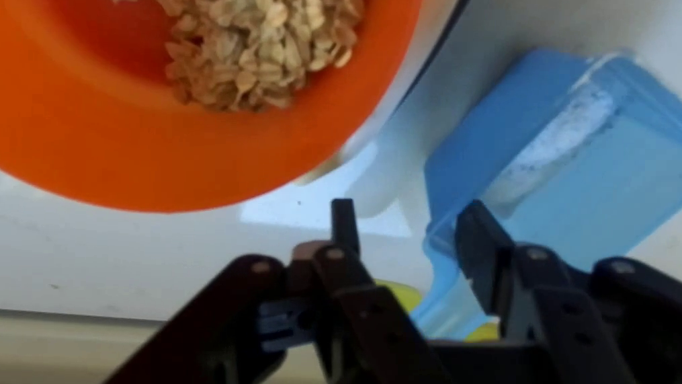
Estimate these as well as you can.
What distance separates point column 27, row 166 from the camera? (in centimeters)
The camera is 11.7cm from point column 27, row 166.
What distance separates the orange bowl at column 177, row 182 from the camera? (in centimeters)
The camera is 12.9cm from the orange bowl at column 177, row 182.
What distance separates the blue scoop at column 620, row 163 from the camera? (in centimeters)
The camera is 17.2cm from the blue scoop at column 620, row 163.
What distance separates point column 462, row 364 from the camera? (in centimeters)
The camera is 9.2cm from point column 462, row 364.
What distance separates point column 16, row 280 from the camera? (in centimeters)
The camera is 19.4cm from point column 16, row 280.
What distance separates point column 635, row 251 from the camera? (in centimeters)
The camera is 23.6cm from point column 635, row 251.
